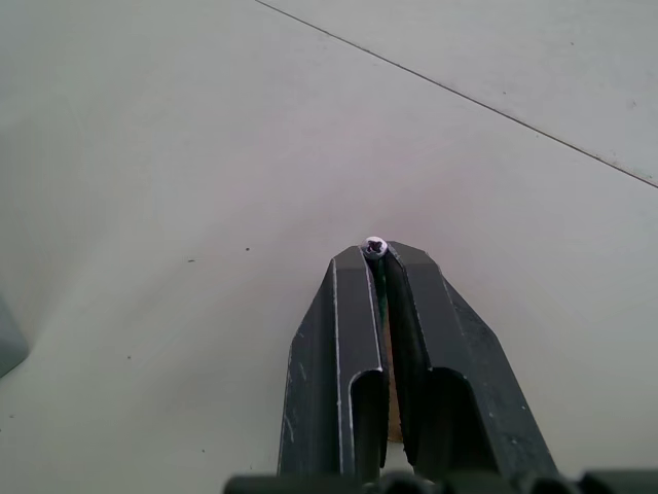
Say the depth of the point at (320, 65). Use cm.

17.1 centimetres or so.

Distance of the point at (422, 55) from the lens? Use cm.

Approximately 16.7 centimetres.

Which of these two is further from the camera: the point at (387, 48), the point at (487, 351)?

My answer is the point at (387, 48).

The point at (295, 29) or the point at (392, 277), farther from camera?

Farther: the point at (295, 29)

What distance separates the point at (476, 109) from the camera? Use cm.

About 14.7 centimetres from the camera.

